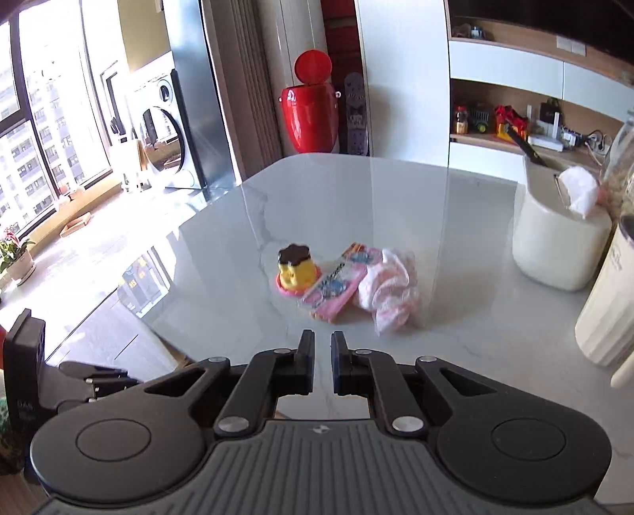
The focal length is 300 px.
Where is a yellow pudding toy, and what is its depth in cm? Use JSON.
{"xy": [295, 269], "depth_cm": 29.5}
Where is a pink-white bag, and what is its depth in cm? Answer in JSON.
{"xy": [390, 293], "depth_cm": 25.6}
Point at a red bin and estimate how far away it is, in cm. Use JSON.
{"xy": [311, 115], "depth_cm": 111.2}
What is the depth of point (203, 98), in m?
1.245
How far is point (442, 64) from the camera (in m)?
1.009
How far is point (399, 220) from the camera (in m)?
0.420
